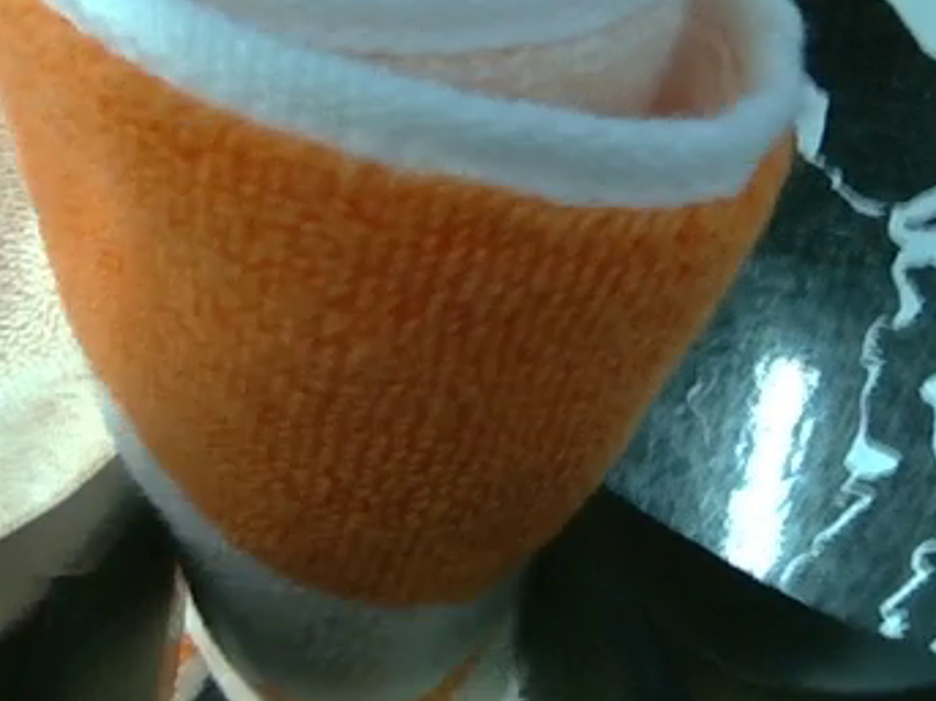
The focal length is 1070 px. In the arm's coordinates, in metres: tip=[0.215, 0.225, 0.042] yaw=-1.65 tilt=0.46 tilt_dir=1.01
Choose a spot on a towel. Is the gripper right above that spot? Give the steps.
Towel: pixel (176, 55)
Where the gripper would land: (425, 309)
Error right in the image ~ 0.011 m (measured parallel to the ground, though from here the point appears left of the landing spot)
Error up in the image ~ 0.079 m
Image right, in the arm's axes = (cos(yaw), sin(yaw)) = (cos(-1.65), sin(-1.65)) = (-0.079, -0.997)
Image up, in the arm's axes = (-sin(yaw), cos(yaw)) = (0.997, -0.079)
Move = error right * image right + error up * image up = 0.011 * (-0.079, -0.997) + 0.079 * (0.997, -0.079) = (0.078, -0.017) m
New position = tip + move = (0.215, 0.225) + (0.078, -0.017) = (0.293, 0.208) m
Length of the move = sqrt(0.078**2 + (-0.017)**2) = 0.080 m
Lined up (within 0.02 m)? 0.080 >= 0.02, so no
